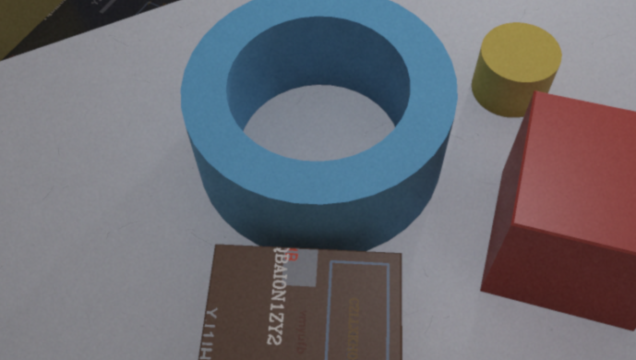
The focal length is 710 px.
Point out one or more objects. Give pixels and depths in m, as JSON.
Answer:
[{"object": "block", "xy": [590, 212], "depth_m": 0.244}, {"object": "cylinder", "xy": [514, 67], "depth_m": 0.321}]

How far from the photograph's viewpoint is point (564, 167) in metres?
0.254

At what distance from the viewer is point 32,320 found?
0.290m

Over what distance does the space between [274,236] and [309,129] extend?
68 mm

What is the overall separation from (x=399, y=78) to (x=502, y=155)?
0.063m

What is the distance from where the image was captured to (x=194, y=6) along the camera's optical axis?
0.382 meters

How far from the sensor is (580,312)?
28.3 centimetres

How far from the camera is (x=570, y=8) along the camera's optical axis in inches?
14.77

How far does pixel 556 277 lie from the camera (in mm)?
265

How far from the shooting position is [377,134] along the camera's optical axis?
1.102 feet

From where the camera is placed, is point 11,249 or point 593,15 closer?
point 11,249

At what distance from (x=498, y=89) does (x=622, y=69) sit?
0.074 meters

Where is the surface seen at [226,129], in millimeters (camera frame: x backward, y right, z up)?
(-280, -36, 20)

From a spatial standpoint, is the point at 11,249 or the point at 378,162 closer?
the point at 378,162

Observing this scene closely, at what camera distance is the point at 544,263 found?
0.259 meters

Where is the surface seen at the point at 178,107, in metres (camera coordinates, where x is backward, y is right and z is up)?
(-0.346, -0.069, 0.036)

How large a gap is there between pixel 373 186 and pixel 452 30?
14.0 centimetres
